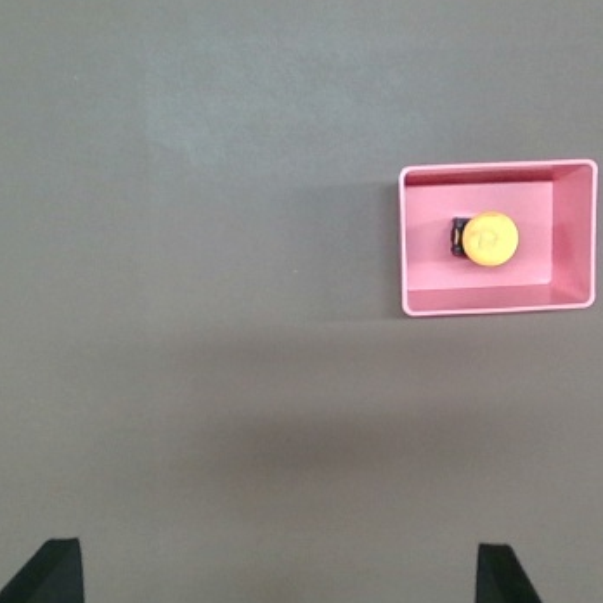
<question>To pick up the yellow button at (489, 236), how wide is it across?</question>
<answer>3.9cm</answer>
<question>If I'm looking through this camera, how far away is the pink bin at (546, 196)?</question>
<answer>55.3cm</answer>
